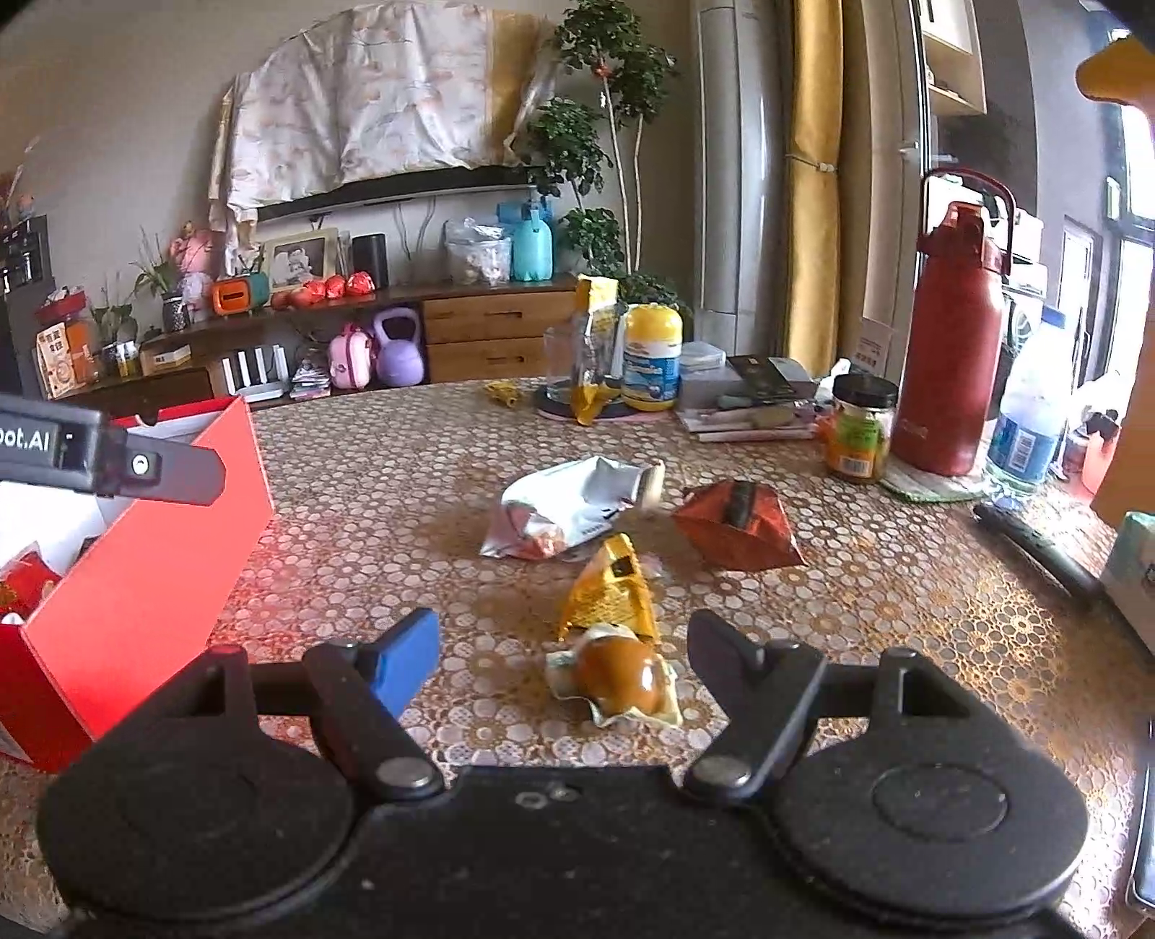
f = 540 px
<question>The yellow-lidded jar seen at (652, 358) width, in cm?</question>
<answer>5.9 centimetres</answer>
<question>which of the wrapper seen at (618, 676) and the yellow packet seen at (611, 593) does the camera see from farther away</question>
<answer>the yellow packet</answer>
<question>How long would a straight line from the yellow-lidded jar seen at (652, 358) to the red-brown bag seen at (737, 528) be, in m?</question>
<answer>0.284 metres</answer>
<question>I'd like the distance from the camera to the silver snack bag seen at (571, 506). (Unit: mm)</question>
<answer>371 millimetres</answer>
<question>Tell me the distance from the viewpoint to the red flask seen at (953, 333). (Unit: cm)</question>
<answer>38.3 centimetres</answer>
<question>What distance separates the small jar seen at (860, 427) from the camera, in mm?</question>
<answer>405 millimetres</answer>
